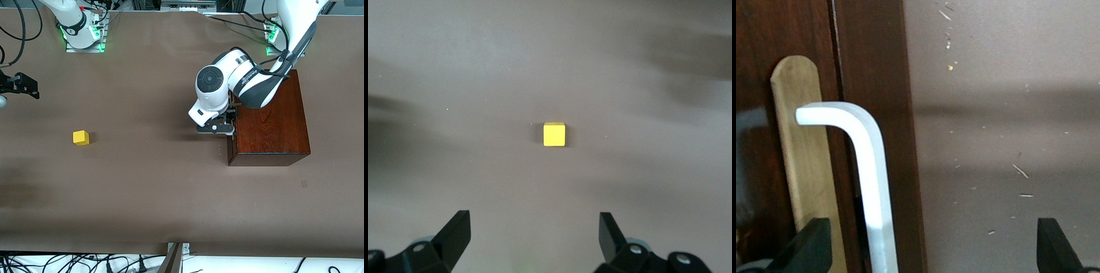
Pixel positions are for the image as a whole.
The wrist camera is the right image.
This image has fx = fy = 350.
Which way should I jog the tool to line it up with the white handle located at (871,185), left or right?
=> left
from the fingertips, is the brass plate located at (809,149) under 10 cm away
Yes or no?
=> yes
